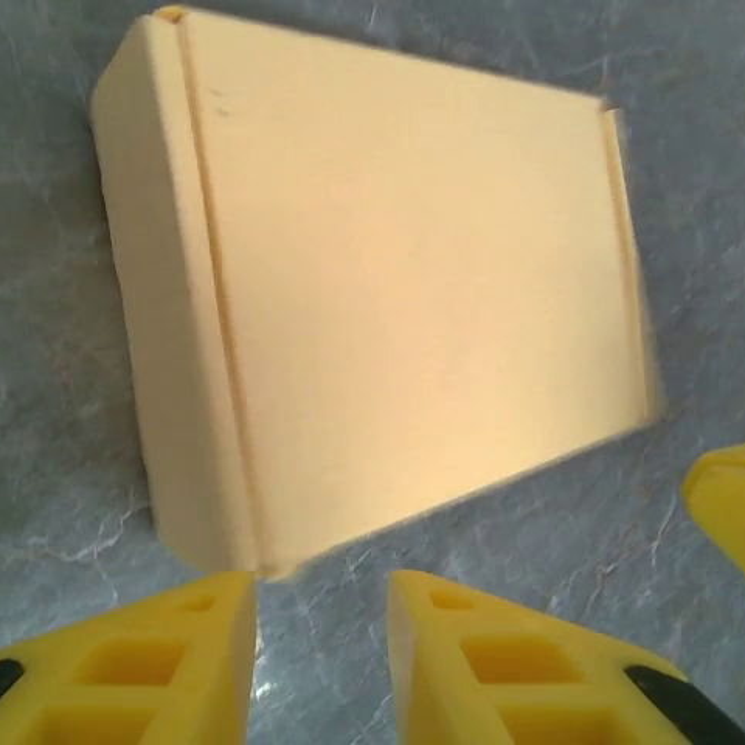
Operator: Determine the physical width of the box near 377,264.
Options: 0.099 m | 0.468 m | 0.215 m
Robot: 0.099 m
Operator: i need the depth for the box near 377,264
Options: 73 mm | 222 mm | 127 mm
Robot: 127 mm
